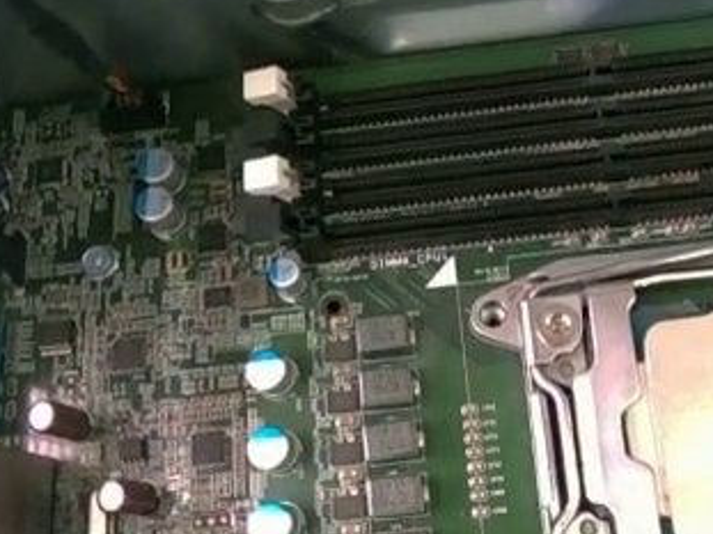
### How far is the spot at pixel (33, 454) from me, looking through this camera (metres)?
0.183m

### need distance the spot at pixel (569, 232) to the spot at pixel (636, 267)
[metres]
0.016m

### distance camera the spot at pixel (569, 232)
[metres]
0.184m

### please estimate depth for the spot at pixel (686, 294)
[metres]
0.173m

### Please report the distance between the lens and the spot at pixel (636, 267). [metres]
0.176m

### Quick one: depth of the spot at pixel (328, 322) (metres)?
0.187m

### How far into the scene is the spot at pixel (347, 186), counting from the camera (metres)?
0.191m

